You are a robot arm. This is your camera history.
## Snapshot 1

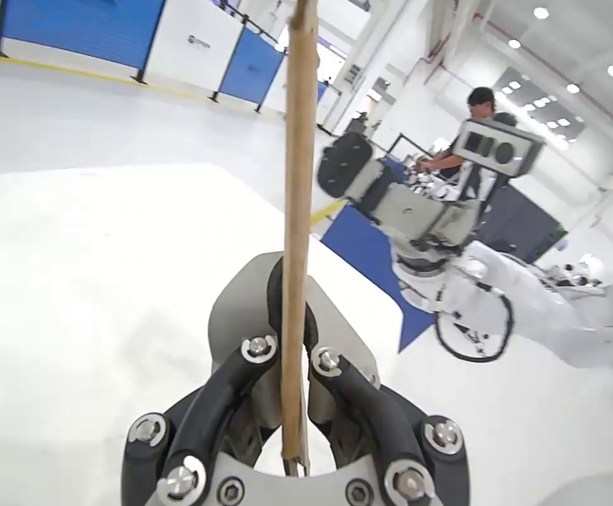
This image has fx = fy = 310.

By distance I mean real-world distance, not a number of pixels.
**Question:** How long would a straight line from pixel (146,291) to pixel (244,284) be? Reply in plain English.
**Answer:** Somewhere around 0.3 m.

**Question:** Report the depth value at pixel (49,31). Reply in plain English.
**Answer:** Roughly 2.4 m from the viewpoint.

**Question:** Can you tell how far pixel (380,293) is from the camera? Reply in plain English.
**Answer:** I'd estimate 0.7 m.

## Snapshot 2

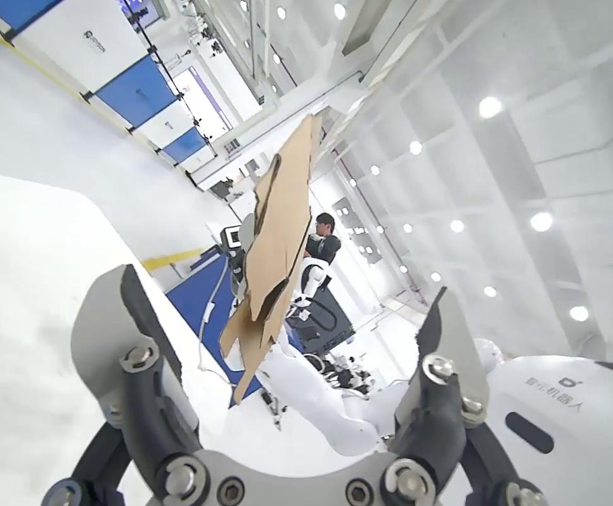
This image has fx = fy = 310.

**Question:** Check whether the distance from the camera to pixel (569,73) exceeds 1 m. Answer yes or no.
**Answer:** yes

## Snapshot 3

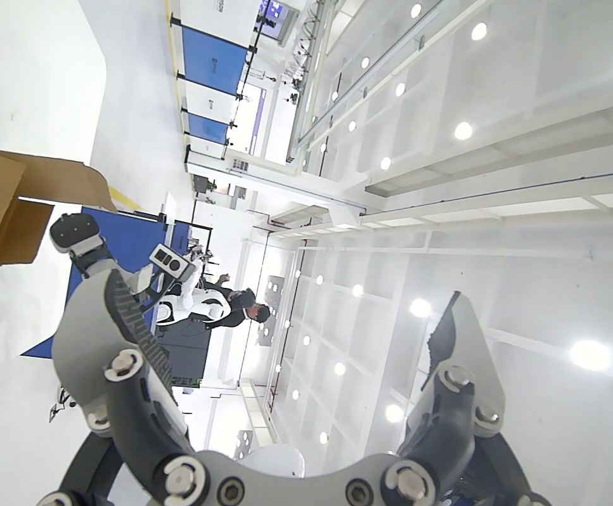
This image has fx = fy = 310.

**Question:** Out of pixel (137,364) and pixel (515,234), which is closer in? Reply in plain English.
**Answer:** That would be pixel (137,364).

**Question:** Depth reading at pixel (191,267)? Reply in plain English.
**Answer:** Maybe 0.5 m.

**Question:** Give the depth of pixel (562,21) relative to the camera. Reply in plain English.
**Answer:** I'd estimate 2.9 m.

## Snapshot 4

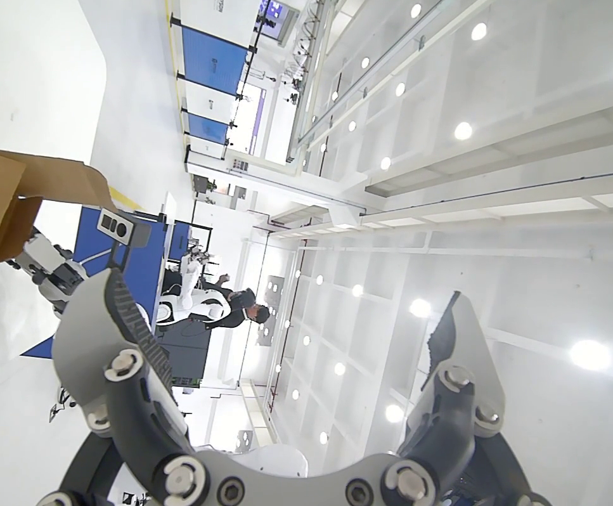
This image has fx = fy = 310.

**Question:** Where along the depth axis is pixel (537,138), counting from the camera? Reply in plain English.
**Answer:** It's 3.3 m away.

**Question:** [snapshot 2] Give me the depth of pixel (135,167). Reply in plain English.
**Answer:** Looks like 4.1 m.

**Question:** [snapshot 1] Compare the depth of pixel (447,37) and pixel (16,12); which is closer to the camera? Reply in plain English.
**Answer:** Going with pixel (16,12).

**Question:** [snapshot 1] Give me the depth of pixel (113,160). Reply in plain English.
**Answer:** 1.9 m from the camera.

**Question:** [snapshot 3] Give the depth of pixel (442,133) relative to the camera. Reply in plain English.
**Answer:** Depth: 4.2 m.

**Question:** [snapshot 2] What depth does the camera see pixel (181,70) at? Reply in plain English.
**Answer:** 6.2 m, roughly.

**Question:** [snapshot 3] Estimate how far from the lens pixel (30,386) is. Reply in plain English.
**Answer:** Estimated at 1.9 m.

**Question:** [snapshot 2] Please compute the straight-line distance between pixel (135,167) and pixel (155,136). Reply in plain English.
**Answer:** Roughly 1.5 m in a straight line.

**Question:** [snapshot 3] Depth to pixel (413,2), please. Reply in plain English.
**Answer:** The camera is 4.8 m from pixel (413,2).

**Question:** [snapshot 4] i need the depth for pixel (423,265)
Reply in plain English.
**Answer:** Approximately 5.1 m.

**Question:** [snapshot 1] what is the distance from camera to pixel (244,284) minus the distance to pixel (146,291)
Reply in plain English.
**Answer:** My estimate is -0.2 m.

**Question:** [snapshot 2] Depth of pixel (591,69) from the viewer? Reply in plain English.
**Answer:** 3.1 m.

